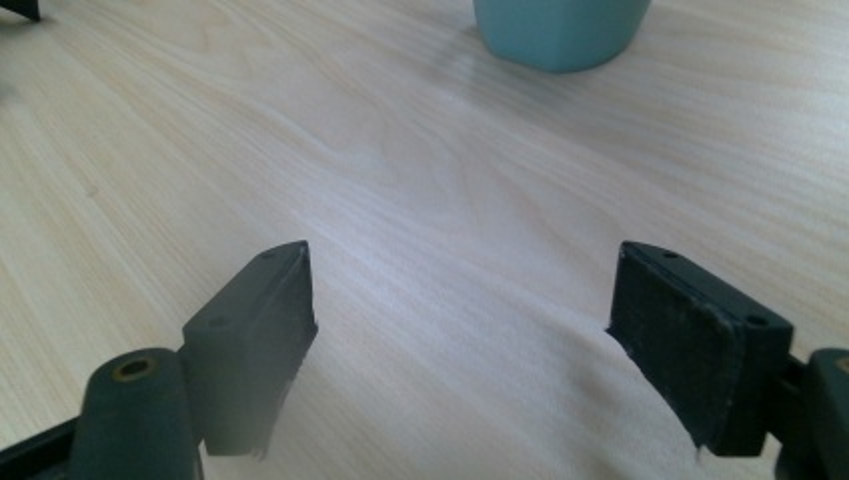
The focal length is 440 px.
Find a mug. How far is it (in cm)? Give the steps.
Location: (555, 35)
Endpoints: (483, 36), (631, 36)
Span in the image = 631 - 483 = 148 px
Actual span ≈ 6.0 cm
Distance from the camera = focal length × actual span / span in the image = 440 × 6.0 / 148 = 17.8 cm
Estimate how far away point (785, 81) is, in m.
0.17
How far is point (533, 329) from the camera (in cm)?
13.5
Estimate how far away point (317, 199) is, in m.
0.17
